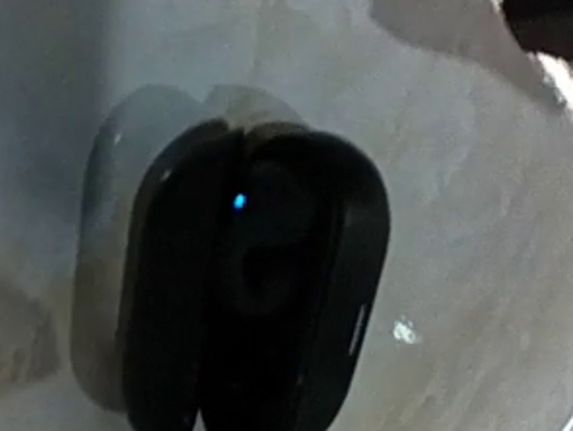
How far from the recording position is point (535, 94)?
164mm

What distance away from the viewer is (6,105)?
9.7cm

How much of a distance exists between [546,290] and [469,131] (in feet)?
0.236

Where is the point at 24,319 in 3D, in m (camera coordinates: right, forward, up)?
(-0.046, 0.110, -0.019)

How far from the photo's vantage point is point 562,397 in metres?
0.233

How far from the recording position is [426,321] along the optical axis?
169 millimetres

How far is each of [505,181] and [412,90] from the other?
0.147ft

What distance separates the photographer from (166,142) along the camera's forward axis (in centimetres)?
11.4

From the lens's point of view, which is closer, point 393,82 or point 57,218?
point 57,218

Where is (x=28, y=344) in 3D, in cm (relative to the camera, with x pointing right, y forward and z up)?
(-4.6, 11.2, -2.4)

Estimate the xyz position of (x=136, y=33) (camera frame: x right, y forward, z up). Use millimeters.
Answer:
(-24, 104, 30)

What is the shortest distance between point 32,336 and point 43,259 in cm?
1.5

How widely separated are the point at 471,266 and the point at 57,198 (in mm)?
111

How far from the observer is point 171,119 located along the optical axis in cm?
11.3

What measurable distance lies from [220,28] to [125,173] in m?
0.031

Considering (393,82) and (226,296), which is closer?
(226,296)

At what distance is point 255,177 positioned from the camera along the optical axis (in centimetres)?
10.3

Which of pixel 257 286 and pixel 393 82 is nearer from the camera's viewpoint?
pixel 257 286

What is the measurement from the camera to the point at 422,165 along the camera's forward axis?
0.150 m

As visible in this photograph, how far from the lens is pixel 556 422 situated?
9.40 inches

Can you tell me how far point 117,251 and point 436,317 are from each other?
0.091 m
